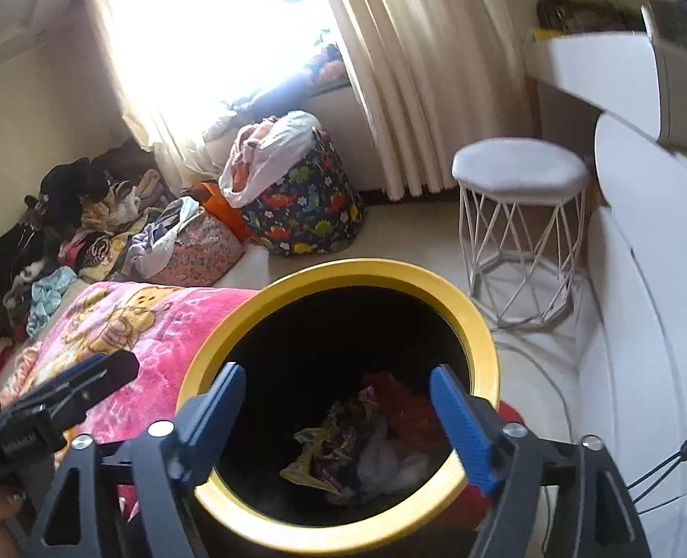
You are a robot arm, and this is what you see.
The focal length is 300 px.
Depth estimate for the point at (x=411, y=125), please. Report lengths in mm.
About 1074 mm
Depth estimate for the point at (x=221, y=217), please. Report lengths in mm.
About 1602 mm
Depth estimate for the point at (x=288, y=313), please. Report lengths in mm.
About 325 mm
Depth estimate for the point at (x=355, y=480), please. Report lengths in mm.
About 316 mm
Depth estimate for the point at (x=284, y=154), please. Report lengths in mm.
About 1046 mm
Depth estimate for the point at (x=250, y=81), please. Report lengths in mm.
About 1408 mm
